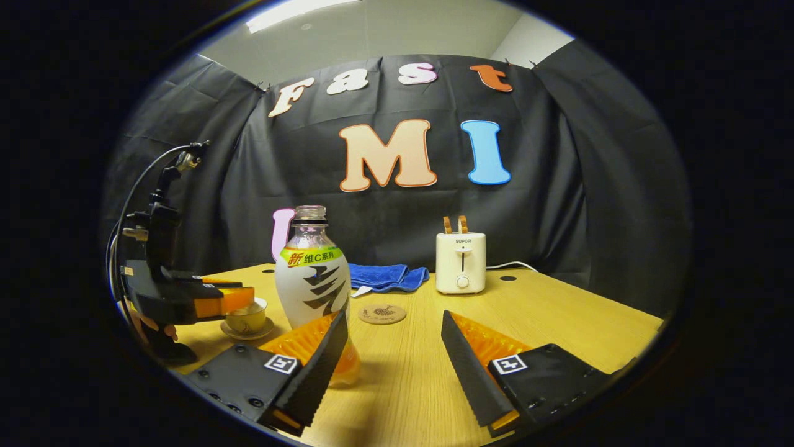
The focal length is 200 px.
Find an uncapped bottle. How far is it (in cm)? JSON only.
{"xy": [312, 279], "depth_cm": 14.0}
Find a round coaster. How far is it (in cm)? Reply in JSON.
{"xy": [382, 314], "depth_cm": 35.6}
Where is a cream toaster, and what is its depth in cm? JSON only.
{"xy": [459, 262], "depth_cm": 44.3}
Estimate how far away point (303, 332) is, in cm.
10.3
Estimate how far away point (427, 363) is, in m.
0.195
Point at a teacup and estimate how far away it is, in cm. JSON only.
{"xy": [246, 318], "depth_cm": 18.5}
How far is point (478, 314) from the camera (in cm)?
33.1
